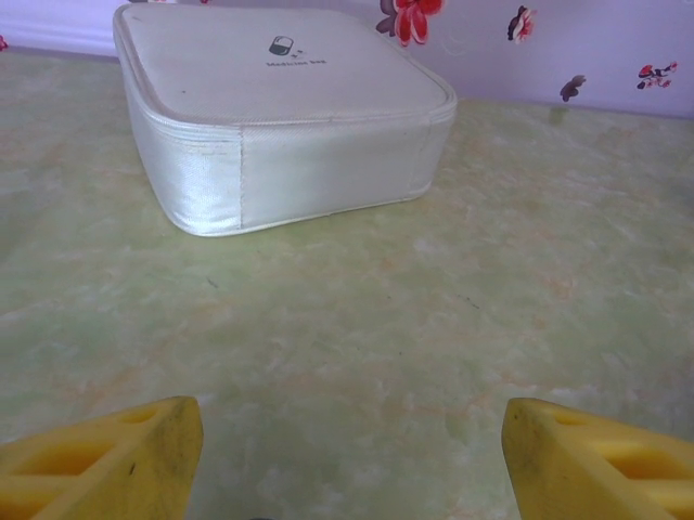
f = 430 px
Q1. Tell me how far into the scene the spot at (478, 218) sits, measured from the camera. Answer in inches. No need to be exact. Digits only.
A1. 16

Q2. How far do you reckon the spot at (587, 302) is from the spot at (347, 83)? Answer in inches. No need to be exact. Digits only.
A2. 10

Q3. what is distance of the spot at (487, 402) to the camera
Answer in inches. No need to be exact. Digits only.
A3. 10

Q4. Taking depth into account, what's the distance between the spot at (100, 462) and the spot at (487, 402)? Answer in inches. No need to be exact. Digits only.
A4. 10

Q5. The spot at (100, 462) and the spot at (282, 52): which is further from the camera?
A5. spot at (282, 52)

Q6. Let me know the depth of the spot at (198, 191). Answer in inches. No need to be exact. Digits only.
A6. 12

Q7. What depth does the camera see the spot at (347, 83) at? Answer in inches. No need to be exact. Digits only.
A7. 14

